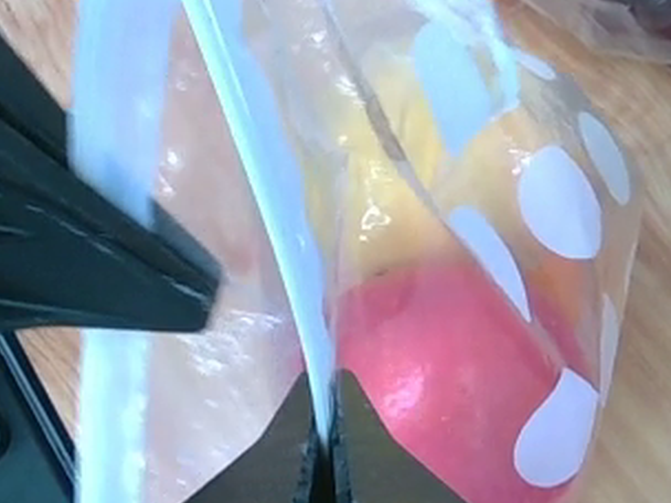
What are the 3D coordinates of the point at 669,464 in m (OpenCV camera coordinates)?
(0.133, 0.085, 0.335)

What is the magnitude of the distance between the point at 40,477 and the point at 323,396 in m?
0.320

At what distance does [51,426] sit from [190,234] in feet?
0.943

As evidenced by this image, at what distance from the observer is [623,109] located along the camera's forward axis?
1.230 feet

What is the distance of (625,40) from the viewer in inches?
13.52

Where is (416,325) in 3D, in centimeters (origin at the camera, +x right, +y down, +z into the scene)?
(1.7, 1.5, 17.7)

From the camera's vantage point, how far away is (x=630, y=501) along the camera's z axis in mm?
336

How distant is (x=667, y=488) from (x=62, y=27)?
374 mm

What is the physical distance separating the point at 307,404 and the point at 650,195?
0.275 meters

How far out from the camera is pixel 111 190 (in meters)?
0.141

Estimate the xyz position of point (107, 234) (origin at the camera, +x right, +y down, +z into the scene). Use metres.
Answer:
(-0.037, -0.003, 0.137)

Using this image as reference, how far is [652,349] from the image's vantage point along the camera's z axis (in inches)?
13.69

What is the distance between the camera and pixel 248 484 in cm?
9.5

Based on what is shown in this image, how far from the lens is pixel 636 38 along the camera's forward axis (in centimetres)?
34.2

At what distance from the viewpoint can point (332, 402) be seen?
128 millimetres

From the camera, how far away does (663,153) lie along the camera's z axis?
36.6 cm
